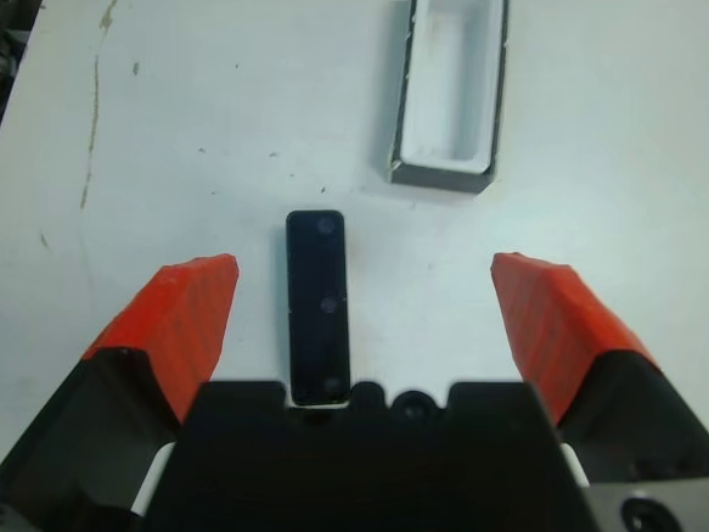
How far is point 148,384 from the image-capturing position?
7.3 centimetres

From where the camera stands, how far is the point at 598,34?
20.4 centimetres

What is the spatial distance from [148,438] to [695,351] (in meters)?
0.245

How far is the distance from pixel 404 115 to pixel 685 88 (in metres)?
0.166

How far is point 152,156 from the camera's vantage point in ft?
0.616

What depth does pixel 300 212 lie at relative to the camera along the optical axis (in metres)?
0.167

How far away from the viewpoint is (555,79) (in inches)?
7.85

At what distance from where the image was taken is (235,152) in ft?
0.621

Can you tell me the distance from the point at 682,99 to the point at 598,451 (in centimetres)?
22.5

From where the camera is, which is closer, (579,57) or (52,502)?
(52,502)

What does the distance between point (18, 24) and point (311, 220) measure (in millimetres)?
234

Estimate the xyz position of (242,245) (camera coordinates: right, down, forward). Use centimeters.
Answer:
(-5.5, -1.0, 18.2)

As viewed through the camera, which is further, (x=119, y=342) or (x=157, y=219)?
(x=157, y=219)

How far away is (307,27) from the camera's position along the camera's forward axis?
20.0 cm

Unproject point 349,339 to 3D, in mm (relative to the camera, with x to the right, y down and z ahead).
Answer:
(-2, 33, 160)

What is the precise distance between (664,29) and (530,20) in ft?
0.262

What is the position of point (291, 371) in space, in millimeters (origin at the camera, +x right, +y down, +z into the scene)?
(-28, 46, 156)

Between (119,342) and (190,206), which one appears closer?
(119,342)

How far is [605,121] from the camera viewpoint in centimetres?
19.7

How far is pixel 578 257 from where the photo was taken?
185mm

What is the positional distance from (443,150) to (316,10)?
99mm
